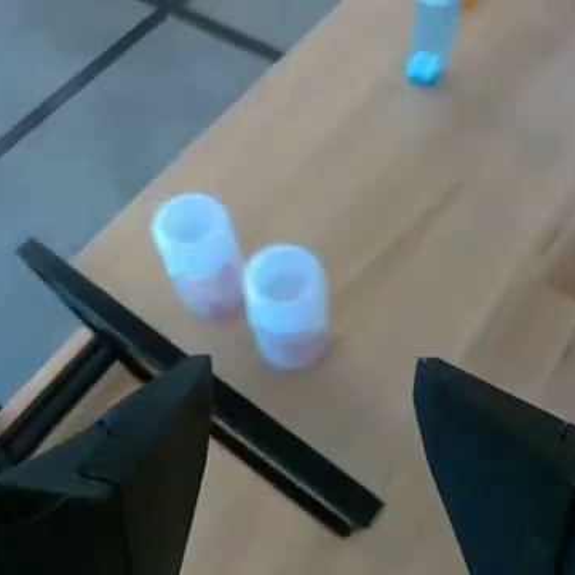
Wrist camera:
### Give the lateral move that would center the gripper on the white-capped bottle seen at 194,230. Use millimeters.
With respect to the gripper tips, the lateral displacement of the white-capped bottle seen at 194,230 is 45 mm left.

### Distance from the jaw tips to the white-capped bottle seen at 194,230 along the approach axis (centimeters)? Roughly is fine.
The approach depth from the fingertips to the white-capped bottle seen at 194,230 is about 12 cm.

